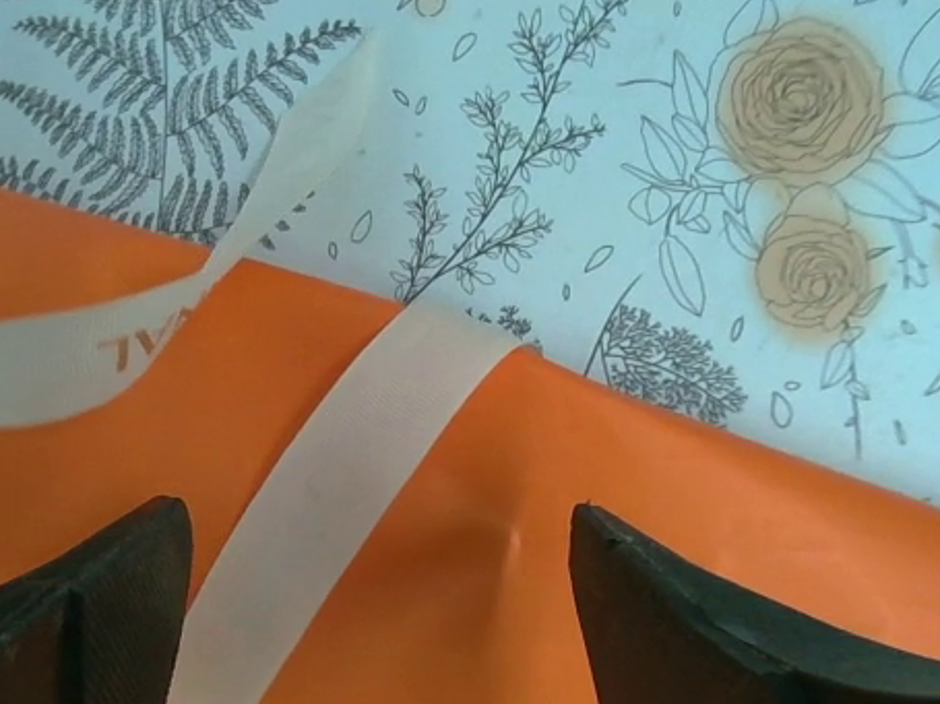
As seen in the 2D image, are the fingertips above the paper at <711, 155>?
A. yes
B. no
B
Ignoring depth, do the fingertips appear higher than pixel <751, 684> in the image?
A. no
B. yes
B
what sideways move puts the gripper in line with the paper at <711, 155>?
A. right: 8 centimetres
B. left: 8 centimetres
A
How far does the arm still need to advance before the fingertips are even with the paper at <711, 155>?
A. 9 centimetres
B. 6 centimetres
A
